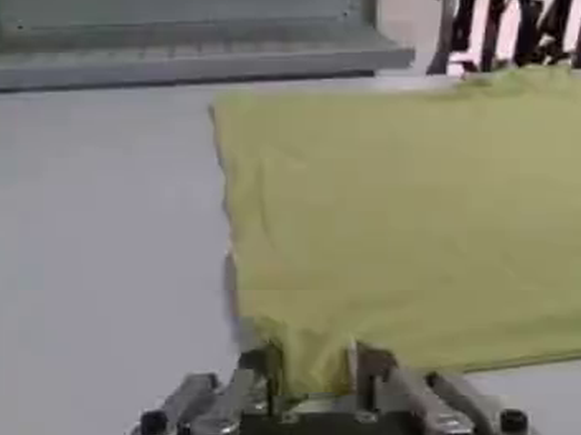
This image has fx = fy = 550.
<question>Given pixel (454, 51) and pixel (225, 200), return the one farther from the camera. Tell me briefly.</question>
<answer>That's pixel (454, 51).</answer>
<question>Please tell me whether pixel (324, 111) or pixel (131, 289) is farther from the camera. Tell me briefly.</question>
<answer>Pixel (324, 111) is the farther one.</answer>
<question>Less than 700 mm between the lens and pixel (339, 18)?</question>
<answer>Nope.</answer>
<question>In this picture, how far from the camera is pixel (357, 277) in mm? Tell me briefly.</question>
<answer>Maybe 280 mm.</answer>
